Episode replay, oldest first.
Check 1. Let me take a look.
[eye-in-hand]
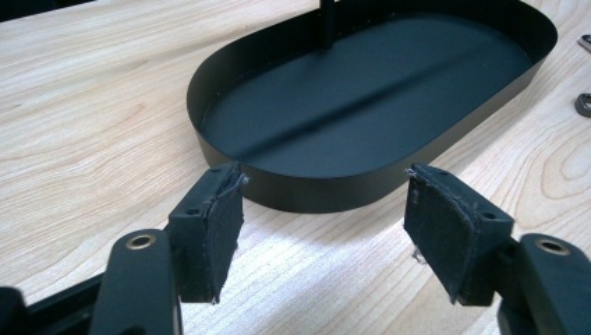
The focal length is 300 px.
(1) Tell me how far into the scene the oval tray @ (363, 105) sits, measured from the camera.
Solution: Approximately 21.5 centimetres.
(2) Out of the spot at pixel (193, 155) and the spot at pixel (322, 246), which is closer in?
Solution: The spot at pixel (322, 246).
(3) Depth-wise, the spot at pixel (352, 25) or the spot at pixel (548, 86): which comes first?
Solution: The spot at pixel (548, 86).
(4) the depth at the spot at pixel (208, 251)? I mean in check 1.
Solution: Approximately 7.0 centimetres.
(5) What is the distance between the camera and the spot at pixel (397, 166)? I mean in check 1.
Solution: Approximately 14.7 centimetres.
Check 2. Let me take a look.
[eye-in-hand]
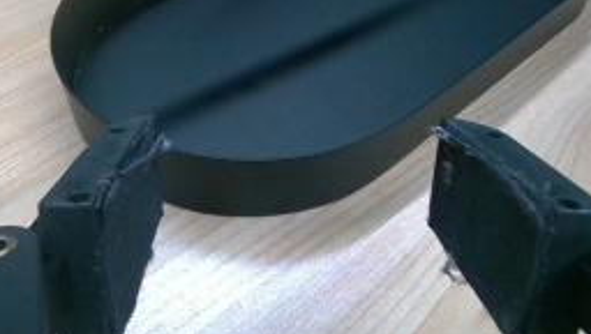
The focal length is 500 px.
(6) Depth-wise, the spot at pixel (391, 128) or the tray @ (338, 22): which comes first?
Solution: The spot at pixel (391, 128).
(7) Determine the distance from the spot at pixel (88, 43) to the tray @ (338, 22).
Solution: Approximately 11.7 centimetres.
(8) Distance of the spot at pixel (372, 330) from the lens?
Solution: Approximately 15.1 centimetres.
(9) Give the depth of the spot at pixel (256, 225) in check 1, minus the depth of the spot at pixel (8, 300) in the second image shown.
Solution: 9.5 centimetres.
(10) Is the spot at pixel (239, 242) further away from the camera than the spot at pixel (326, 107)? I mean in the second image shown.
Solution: No.
